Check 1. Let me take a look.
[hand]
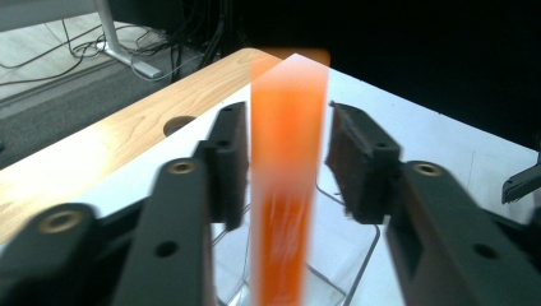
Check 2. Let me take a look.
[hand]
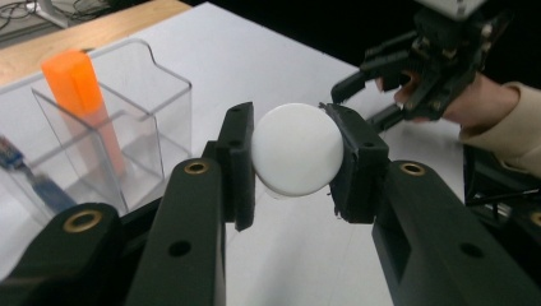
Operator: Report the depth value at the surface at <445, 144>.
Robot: 38.4 centimeters.
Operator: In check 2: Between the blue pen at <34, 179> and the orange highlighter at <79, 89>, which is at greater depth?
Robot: The orange highlighter.
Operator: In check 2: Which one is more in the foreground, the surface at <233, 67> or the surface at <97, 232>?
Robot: The surface at <97, 232>.
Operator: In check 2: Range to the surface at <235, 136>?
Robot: 9.0 centimeters.
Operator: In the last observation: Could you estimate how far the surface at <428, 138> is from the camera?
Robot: 38.6 centimeters.
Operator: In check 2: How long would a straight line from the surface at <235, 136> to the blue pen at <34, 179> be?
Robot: 12.1 centimeters.
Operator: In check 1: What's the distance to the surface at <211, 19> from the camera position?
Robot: 148.0 centimeters.
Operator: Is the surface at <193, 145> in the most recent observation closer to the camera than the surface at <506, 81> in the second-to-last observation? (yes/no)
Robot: Yes.
